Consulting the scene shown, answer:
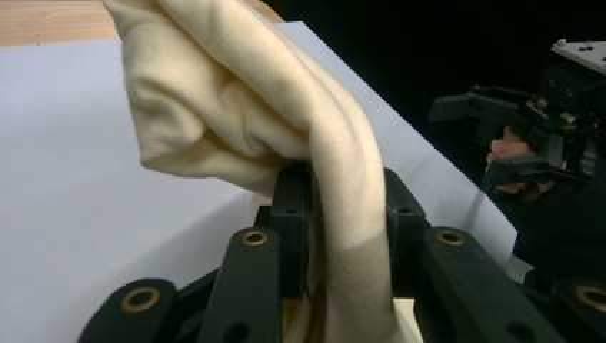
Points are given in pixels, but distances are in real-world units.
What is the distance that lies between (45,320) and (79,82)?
0.208 metres

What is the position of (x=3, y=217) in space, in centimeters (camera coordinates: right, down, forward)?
(-19.4, 3.0, 20.0)

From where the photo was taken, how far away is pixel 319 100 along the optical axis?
7.9 cm

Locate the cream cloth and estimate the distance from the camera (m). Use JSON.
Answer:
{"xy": [336, 165], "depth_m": 0.077}

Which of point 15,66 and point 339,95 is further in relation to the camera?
point 15,66

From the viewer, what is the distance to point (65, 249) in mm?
204

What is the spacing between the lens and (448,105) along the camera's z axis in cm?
30.6

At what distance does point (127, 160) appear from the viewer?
0.854 ft

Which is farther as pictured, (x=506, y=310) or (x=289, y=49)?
(x=289, y=49)

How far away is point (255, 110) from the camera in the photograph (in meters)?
0.088

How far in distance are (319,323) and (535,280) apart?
41.3 cm

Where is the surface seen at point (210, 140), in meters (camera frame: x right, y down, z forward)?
(-0.029, -0.010, 0.096)

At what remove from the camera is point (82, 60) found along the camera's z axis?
0.984ft

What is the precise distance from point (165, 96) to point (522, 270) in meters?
0.494

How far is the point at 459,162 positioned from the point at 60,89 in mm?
591

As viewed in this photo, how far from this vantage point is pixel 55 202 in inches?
8.56

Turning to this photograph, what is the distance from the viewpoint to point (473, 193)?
472 mm
